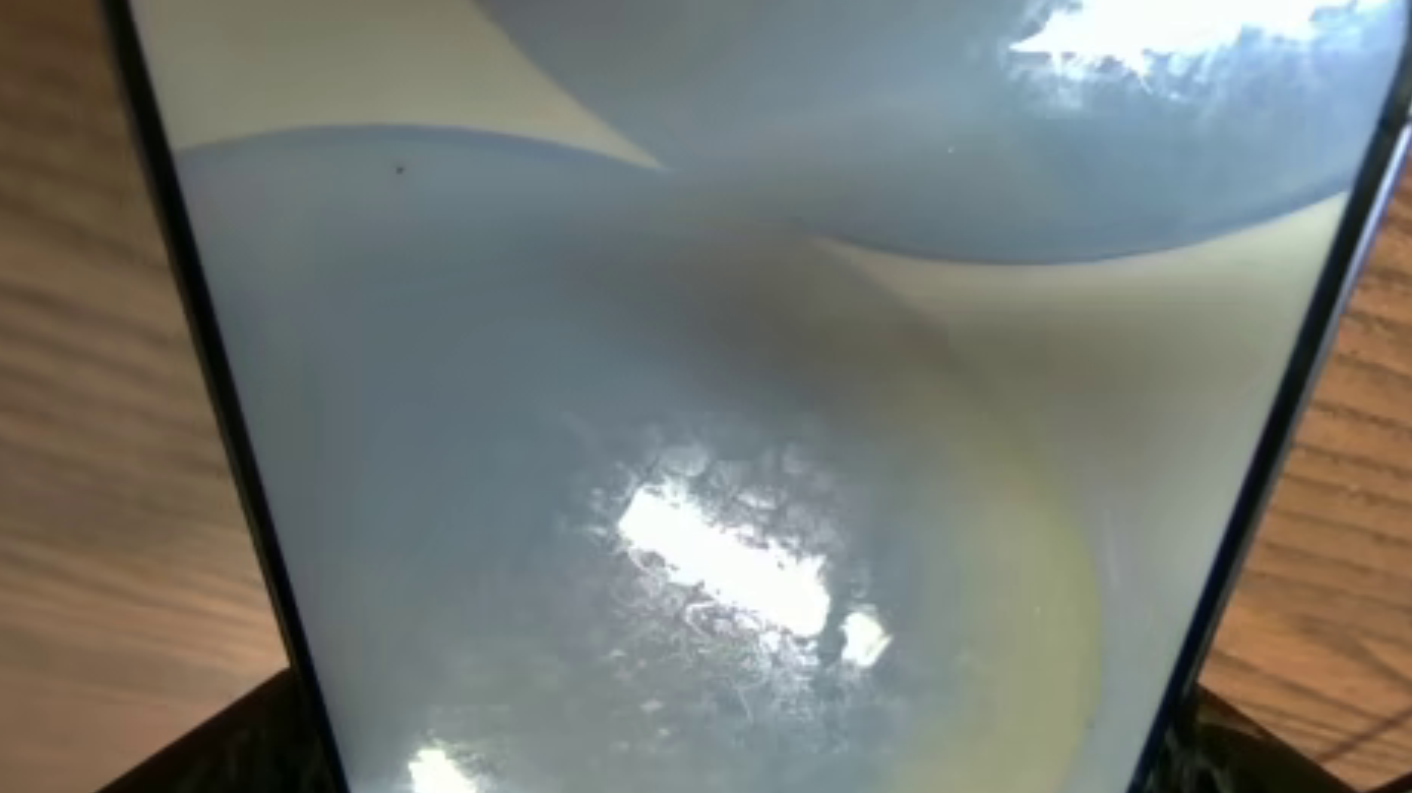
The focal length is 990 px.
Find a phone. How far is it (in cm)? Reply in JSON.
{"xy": [770, 193], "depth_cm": 5.8}
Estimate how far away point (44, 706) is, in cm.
15.1
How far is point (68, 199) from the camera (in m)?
0.103
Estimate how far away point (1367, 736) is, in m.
0.207
